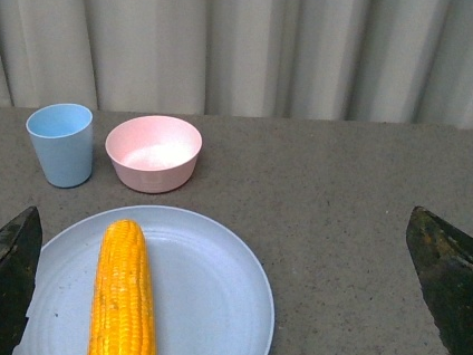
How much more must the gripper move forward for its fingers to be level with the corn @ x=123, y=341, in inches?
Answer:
4.7 in from the fingertips.
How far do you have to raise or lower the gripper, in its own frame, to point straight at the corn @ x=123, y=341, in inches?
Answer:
Move the gripper 9.0 in down.
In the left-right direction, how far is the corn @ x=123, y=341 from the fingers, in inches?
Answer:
I'd say 1.9 in left.
